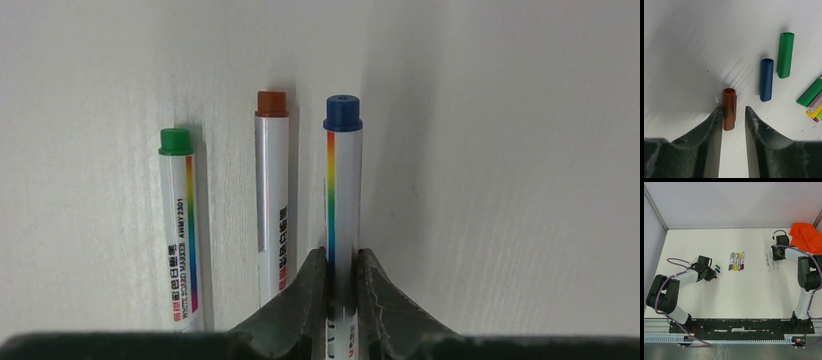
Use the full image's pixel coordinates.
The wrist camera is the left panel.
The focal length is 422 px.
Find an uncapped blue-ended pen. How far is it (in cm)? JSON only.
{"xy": [343, 190], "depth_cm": 12.3}
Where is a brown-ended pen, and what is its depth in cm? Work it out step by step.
Pixel: (271, 192)
Endpoints: (257, 198), (288, 197)
Apparent size = √((288 − 257)² + (198 − 197)²) = 31 px
Real size ≈ 1.0 cm
Distance from the camera = focal length × real size ÷ apparent size = 422 × 1.0 ÷ 31 = 13.6 cm
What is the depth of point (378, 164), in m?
0.145
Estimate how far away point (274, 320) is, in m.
0.084
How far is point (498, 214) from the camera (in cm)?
15.2
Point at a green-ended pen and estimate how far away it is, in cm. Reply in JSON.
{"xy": [177, 231], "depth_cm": 14.2}
